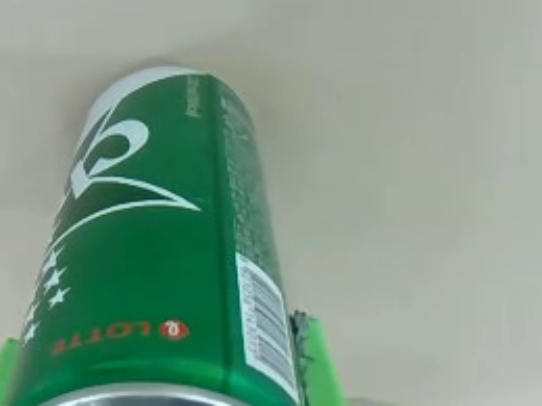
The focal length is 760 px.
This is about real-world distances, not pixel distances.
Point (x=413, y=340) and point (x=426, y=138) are 8.2 centimeters apart.
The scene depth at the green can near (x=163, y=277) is 11.5 centimeters.
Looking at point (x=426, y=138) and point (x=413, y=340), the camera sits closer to point (x=426, y=138).
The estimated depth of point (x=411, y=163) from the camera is 23.4 centimeters.
